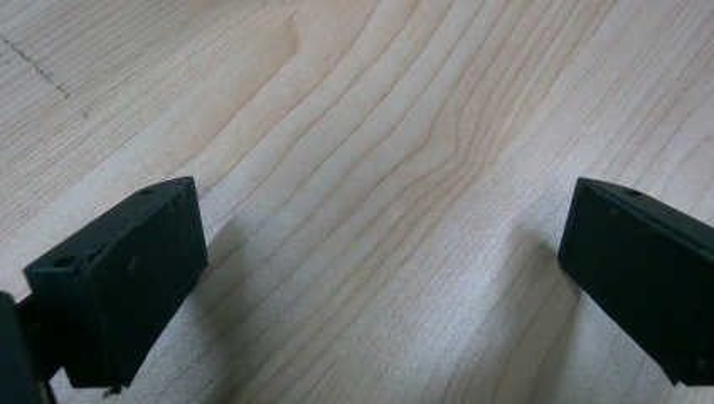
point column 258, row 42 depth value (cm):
12.3
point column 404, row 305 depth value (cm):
9.3
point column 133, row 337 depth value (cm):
6.1
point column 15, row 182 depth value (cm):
10.3
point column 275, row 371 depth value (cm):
8.7
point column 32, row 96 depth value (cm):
11.4
